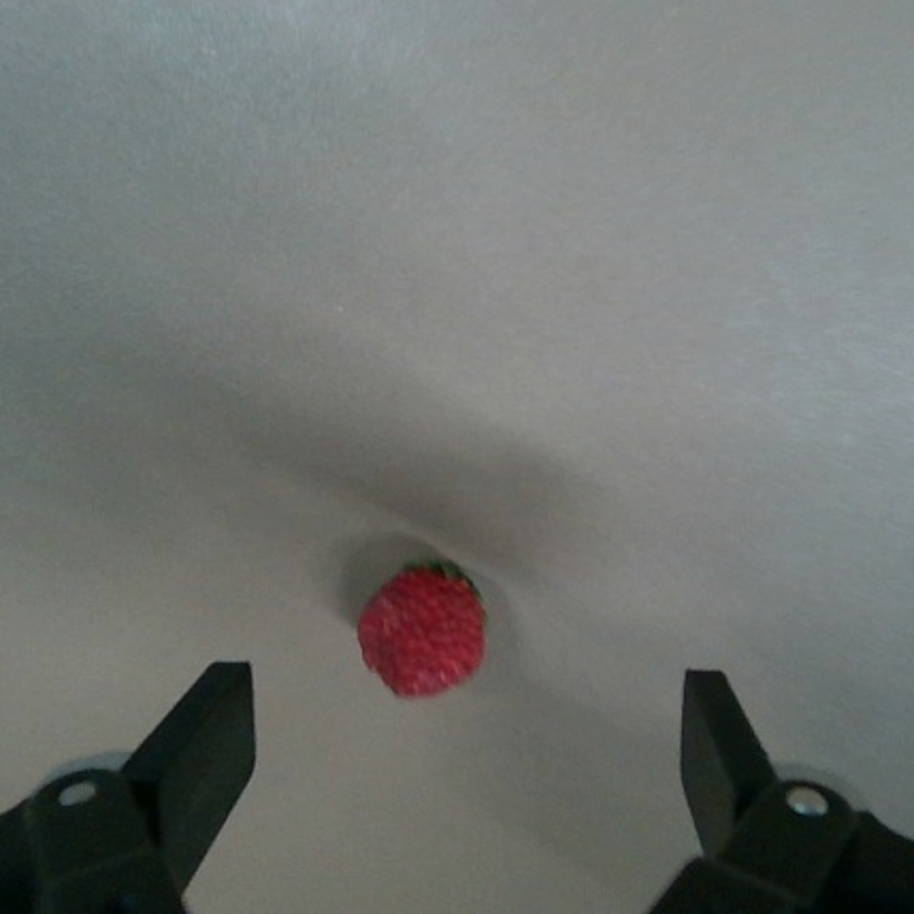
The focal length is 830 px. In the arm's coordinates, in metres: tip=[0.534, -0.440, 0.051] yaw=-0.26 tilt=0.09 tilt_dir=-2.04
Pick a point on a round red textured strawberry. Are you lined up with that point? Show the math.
Round red textured strawberry: at (420, 627)
Going straight down, the gripper lands at: (479, 648)
Gap right in the image ≈ -0.013 m
Gap up in the image ≈ 0.008 m
Image right, in the arm's axes = (cos(yaw), sin(yaw)) = (cos(-0.26), sin(-0.26)) = (0.966, -0.257)
Image up, in the arm's axes = (-sin(yaw), cos(yaw)) = (0.257, 0.966)
Move = gap right * image right + gap up * image up = -0.013 * (0.966, -0.257) + 0.008 * (0.257, 0.966) = (-0.011, 0.011) m
Target = tip + move = (0.534, -0.440) + (-0.011, 0.011) = (0.523, -0.429) m
Length of the move = sqrt((-0.011)^2 + 0.011^2) = 0.016 m
Lined up (within 0.02 m)? 0.016 < 0.02, so yes
